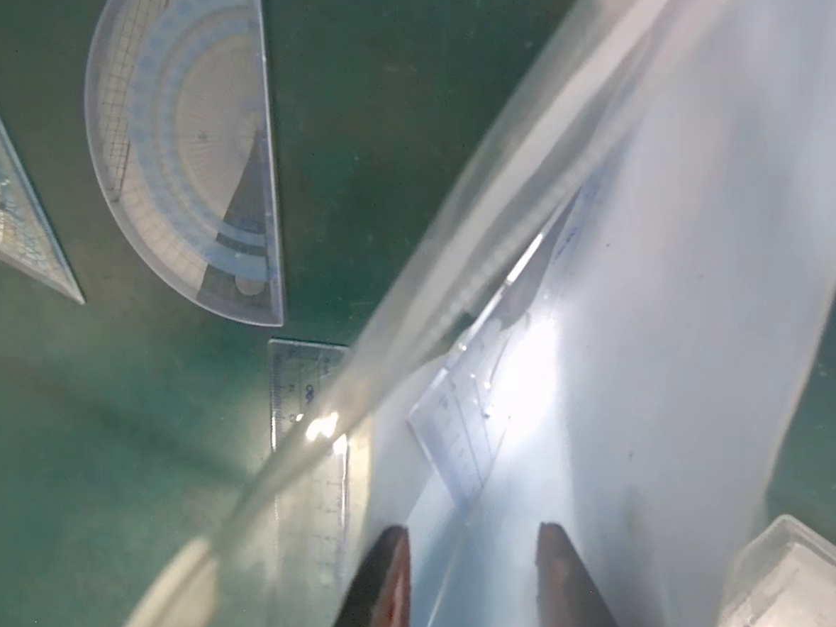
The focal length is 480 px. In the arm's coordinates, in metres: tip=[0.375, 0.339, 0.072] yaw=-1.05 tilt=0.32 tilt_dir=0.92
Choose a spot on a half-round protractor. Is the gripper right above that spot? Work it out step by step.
Half-round protractor: at (178, 103)
Spot straight below the gripper: (491, 429)
Gap right in the picture ≈ -0.093 m
Gap up in the picture ≈ 0.090 m
Picture right, in the arm's axes = (cos(yaw), sin(yaw)) = (cos(-1.05), sin(-1.05)) = (0.498, -0.867)
Picture up, in the arm's axes = (-sin(yaw), cos(yaw)) = (0.867, 0.498)
Move = gap right × picture right + gap up × picture up = -0.093 × (0.498, -0.867) + 0.090 × (0.867, 0.498) = (0.032, 0.125) m
Goal = tip + move = (0.375, 0.339) + (0.032, 0.125) = (0.407, 0.464) m
Distance to move = √(0.032² + 0.125²) = 0.129 m
Lined up (within 0.02 m)? 0.129 ≥ 0.02, so no
